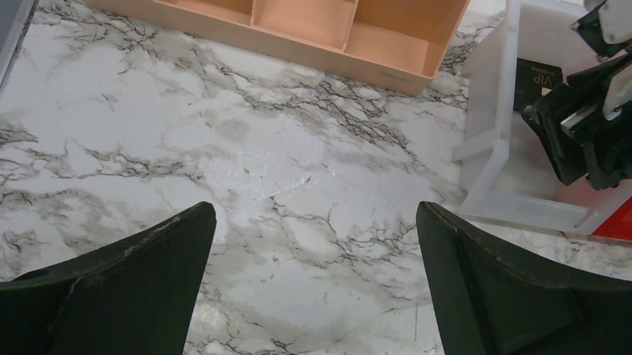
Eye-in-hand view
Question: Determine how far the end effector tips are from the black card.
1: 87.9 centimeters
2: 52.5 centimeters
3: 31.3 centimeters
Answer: 3: 31.3 centimeters

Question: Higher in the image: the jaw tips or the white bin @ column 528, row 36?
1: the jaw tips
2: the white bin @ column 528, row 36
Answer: 2: the white bin @ column 528, row 36

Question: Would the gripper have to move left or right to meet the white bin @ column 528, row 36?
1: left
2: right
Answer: 2: right

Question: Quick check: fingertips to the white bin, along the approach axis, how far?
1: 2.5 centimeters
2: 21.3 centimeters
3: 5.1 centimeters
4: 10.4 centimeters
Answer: 2: 21.3 centimeters

